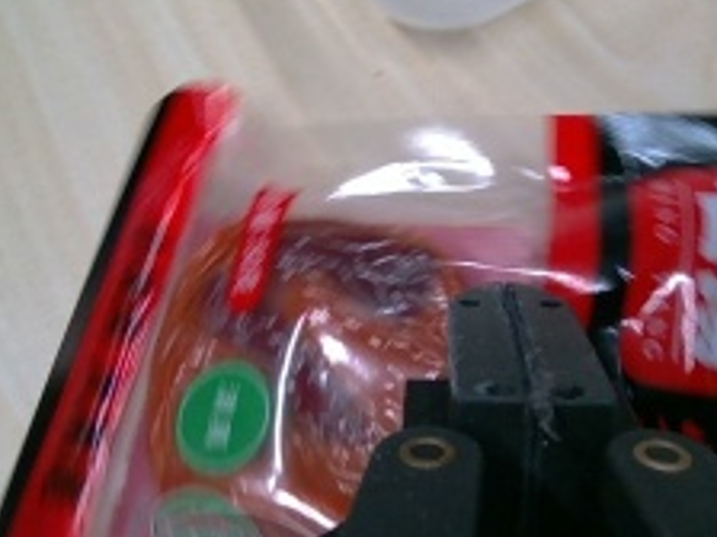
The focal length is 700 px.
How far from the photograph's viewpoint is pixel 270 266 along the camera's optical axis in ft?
0.41

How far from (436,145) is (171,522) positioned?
0.09 metres

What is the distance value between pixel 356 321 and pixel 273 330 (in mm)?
15

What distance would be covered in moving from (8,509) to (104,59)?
0.372ft

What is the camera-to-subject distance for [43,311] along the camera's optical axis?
15.9 centimetres

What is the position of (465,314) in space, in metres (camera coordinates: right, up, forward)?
(0.015, -0.006, 0.093)

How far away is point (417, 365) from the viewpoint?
103 millimetres

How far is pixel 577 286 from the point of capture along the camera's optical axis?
10.5cm

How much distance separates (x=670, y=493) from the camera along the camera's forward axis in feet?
0.20

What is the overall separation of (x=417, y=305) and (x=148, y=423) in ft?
0.16

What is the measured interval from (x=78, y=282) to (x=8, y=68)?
0.07 meters

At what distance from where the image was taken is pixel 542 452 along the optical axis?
2.86 inches

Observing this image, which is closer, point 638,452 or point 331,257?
point 638,452

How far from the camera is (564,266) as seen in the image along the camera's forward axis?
0.11m

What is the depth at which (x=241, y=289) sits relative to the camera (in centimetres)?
12.5

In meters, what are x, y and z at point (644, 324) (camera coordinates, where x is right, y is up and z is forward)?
(0.042, -0.008, 0.099)

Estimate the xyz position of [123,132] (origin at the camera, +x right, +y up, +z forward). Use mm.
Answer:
(-56, 33, 177)

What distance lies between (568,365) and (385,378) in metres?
0.03

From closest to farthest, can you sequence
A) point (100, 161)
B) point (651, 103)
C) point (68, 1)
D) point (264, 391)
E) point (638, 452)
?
1. point (638, 452)
2. point (264, 391)
3. point (651, 103)
4. point (100, 161)
5. point (68, 1)

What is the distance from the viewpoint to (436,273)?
11.4 cm

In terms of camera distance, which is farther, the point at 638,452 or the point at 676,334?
the point at 676,334

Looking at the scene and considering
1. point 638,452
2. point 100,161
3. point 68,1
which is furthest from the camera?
point 68,1

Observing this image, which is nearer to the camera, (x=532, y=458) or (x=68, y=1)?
(x=532, y=458)
